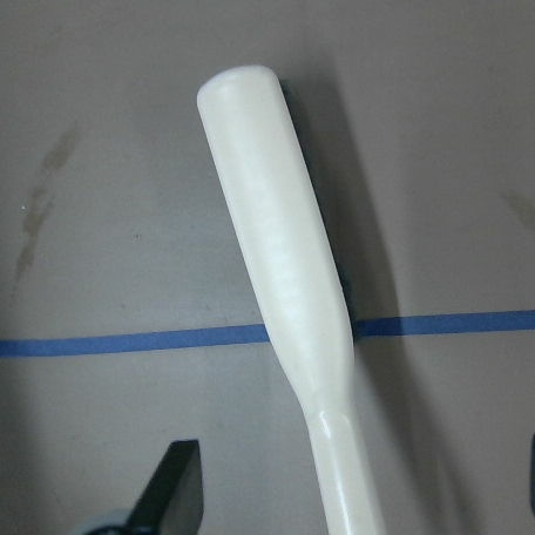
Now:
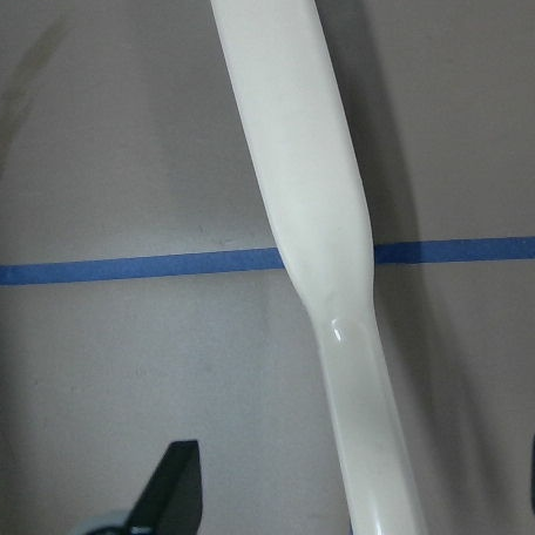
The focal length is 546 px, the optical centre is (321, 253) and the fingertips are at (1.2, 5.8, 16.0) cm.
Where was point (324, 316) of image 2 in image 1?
[313, 408]
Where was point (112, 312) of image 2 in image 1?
[133, 378]
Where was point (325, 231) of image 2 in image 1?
[311, 337]
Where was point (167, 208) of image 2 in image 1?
[177, 290]
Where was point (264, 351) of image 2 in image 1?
[267, 412]
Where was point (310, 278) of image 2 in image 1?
[300, 375]
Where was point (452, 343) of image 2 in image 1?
[430, 405]
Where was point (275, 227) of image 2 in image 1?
[269, 329]
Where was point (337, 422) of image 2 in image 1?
[323, 497]
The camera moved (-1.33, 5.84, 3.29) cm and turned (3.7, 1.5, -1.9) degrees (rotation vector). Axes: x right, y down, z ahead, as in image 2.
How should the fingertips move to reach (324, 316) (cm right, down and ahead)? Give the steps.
In image 1: (313, 408)
Lens distortion: small
Without the rotation = (313, 408) rotated by (-3.7, -1.5, 1.9) degrees = (293, 446)
Shift in y = 446 - 316 = 130 px
Pixels from centre = 446 - 253 = 193 px
Depth = (focal length * move down - pixels from centre * move ahead) / shift = (546 * 5.84 - 193 * 3.29) / 130 = (3188.64 - 634.97) / 130 = 2553.67 / 130 = 19.6 cm
Right of the camera = (x - centre x) * depth / focal length = (324 - 321) * 19.6 / 546 = 0.1 cm
Down from the camera = (y - centre y) * depth / focal length = (316 - 253) * 19.6 / 546 = 2.3 cm
Offset = (right, down, depth) - fingertips = (0.1, 2.3, 19.6) - (1.2, 5.8, 16.0) = (-1.1, -3.5, 3.6) cm
Between the fingers? no
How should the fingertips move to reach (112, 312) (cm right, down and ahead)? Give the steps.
In image 1: (133, 378)
Lens distortion: small
Without the rotation = (133, 378) rotated by (-3.7, -1.5, 1.9) degrees = (109, 410)
Shift in y = 410 - 312 = 98 px
Pixels from centre = 410 - 253 = 157 px
Depth = (focal length * move down - pixels from centre * move ahead) / shift = (546 * 5.84 - 157 * 3.29) / 98 = (3188.64 - 516.53) / 98 = 2672.11 / 98 = 27.3 cm
Right of the camera = (x - centre x) * depth / focal length = (112 - 321) * 27.3 / 546 = -10.4 cm
Down from the camera = (y - centre y) * depth / focal length = (312 - 253) * 27.3 / 546 = 3.0 cm
Offset = (right, down, depth) - fingertips = (-10.4, 3.0, 27.3) - (1.2, 5.8, 16.0) = (-11.6, -2.8, 11.3) cm
Between the fingers? no
